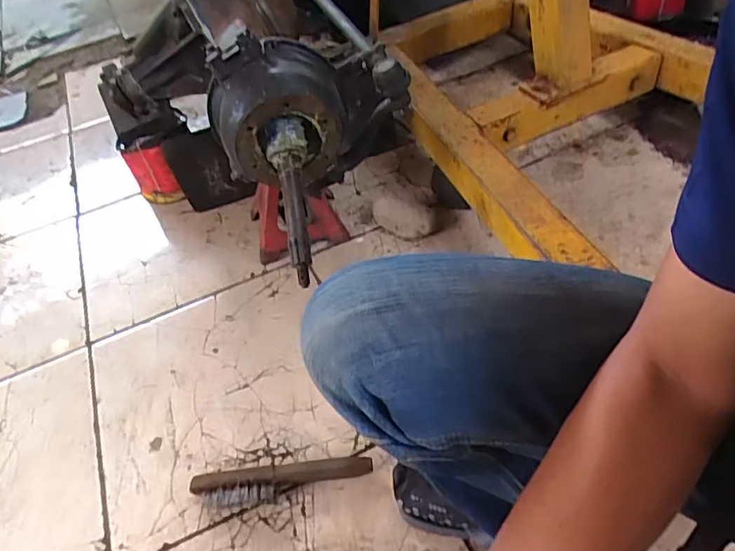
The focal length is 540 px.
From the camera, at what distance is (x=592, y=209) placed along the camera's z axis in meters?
0.984

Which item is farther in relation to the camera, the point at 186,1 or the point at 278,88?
the point at 186,1

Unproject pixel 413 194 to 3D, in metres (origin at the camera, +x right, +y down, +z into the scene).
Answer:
(0.093, -0.163, 1.080)

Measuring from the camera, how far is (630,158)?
1046 mm

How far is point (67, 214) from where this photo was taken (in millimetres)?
1182

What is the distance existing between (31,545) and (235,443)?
0.906ft

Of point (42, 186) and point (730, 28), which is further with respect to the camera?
point (42, 186)

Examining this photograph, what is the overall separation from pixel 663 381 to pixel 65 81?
5.747ft

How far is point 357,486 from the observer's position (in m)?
0.700

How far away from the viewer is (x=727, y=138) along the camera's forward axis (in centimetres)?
23.1

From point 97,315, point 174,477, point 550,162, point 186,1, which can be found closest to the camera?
point 174,477

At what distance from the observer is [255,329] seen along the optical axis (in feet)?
2.958

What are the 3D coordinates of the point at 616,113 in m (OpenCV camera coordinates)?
(0.530, -0.343, 1.134)

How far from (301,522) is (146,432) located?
278 mm

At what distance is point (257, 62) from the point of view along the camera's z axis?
25.61 inches

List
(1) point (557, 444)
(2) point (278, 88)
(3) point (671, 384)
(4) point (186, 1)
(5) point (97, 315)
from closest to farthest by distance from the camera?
1. (3) point (671, 384)
2. (1) point (557, 444)
3. (2) point (278, 88)
4. (4) point (186, 1)
5. (5) point (97, 315)

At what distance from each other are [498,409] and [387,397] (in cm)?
7.0

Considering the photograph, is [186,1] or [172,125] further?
[172,125]

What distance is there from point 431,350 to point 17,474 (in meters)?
0.736

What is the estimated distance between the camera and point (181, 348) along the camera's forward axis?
0.888 meters

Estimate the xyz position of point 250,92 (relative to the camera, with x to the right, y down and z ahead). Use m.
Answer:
(-0.142, -0.223, 0.655)

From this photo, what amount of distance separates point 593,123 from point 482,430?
967mm

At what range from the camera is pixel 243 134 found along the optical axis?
68.1cm
